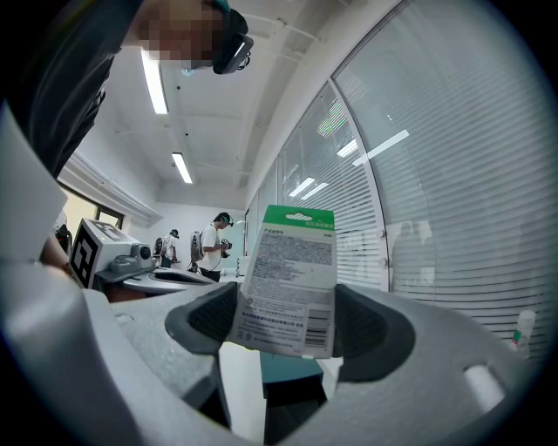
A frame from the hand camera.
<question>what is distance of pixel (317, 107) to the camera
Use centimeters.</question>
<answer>It's roughly 91.6 cm from the lens.</answer>
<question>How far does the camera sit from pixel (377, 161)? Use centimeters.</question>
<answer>It's about 47.5 cm away.</answer>
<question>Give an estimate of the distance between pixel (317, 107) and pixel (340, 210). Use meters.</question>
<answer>0.956 m</answer>
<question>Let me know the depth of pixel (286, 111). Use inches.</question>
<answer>Pixel (286, 111) sits about 60.9 in away.</answer>
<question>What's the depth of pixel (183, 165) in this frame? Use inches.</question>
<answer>95.8 in.</answer>
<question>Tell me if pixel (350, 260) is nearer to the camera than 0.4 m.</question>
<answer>Nope.</answer>
